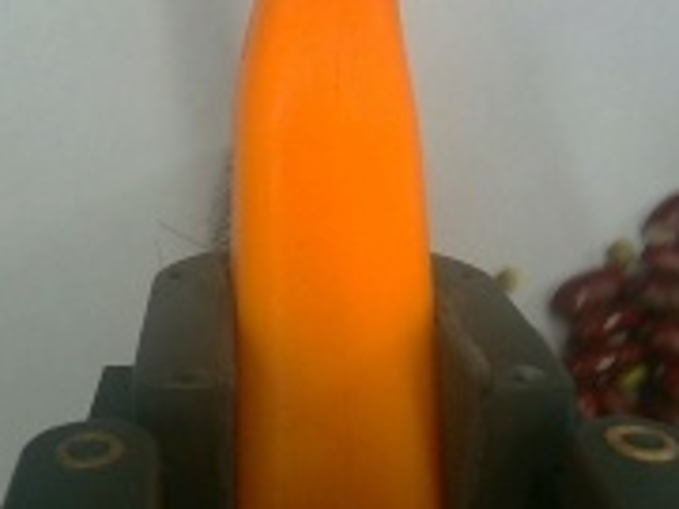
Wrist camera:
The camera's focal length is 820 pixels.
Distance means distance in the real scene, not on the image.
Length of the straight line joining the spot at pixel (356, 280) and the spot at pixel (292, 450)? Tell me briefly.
Best guess: 1.8 centimeters.
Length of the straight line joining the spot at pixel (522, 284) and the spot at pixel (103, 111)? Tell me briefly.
Best guess: 9.1 centimeters.
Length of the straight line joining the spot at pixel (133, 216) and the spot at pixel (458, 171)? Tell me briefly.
Best guess: 6.5 centimeters.
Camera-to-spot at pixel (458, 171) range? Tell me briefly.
About 16.6 centimeters.
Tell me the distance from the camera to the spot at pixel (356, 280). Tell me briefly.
Somewhere near 8.2 centimeters.
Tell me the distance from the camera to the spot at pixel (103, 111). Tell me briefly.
It's 16.9 centimeters away.
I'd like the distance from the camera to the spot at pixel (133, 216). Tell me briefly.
Roughly 16.2 centimeters.
